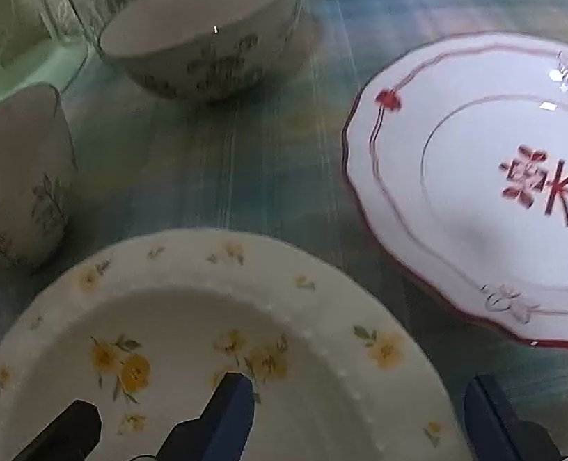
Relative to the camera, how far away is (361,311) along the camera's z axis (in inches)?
5.12

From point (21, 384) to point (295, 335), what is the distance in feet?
0.40

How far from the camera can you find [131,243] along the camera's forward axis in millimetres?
170

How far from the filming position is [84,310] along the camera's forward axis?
0.16 meters

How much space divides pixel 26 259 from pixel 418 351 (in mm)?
185

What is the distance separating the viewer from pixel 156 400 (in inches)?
6.13

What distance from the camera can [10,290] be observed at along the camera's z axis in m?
0.22

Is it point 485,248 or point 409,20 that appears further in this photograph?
point 409,20

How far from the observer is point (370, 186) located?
15.7cm

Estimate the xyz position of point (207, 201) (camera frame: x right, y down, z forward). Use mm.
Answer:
(-39, -15, 216)

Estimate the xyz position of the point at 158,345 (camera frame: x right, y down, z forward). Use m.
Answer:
(-0.051, 0.044, 0.162)

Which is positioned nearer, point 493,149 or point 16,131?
point 493,149

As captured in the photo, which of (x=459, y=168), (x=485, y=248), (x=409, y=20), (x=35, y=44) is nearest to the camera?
(x=485, y=248)

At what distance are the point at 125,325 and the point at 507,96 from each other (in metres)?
0.21

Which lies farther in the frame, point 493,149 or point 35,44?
point 35,44

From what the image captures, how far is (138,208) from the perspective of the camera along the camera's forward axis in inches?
8.93

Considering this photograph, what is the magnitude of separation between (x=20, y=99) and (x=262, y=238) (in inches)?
7.31

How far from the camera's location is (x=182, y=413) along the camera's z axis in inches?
5.97

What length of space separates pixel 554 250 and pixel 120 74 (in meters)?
0.34

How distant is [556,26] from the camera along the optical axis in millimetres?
243

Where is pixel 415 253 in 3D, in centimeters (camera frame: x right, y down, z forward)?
(4.3, 0.7, 13.7)

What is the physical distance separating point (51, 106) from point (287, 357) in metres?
0.17

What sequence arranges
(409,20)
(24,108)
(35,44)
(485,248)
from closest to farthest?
(485,248) < (24,108) < (409,20) < (35,44)
